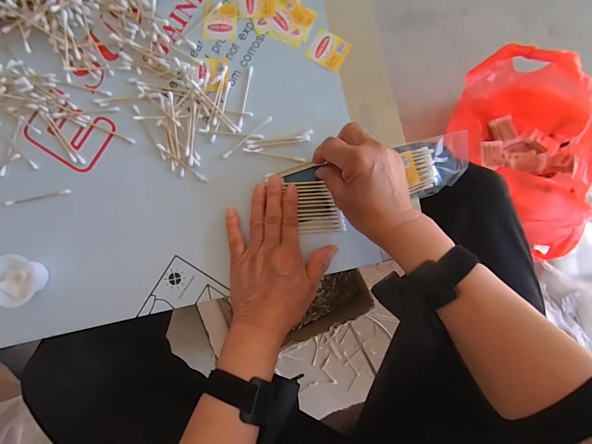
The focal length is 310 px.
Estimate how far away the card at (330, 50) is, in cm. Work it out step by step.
Endpoints: (312, 41), (344, 59)
Actual size ≈ 4.4 cm
Size in pixels = sqrt((344 - 312)^2 + (59 - 41)^2) = 37 px
Depth = focal length * actual size / size in pixels = 310 * 4.4 / 37 = 36.9 cm
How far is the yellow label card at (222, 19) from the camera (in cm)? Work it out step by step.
Endpoints: (220, 2), (220, 40)
Actual size ≈ 4.5 cm
Size in pixels = 40 - 2 = 38 px
Depth = focal length * actual size / size in pixels = 310 * 4.5 / 38 = 36.7 cm
